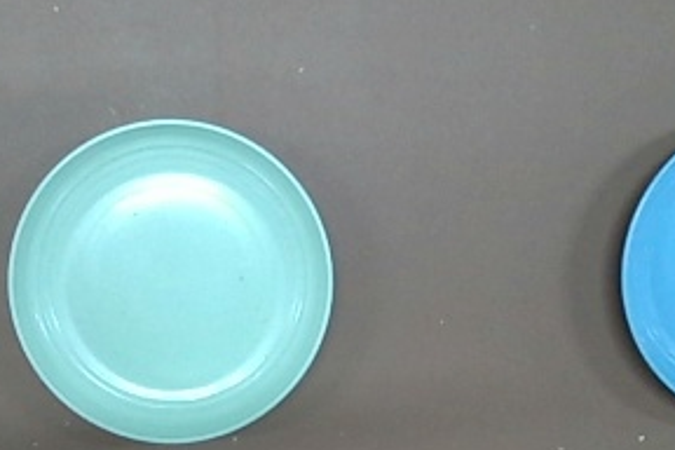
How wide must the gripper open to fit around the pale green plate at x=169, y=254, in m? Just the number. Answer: 0.196
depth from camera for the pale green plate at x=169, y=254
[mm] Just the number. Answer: 568
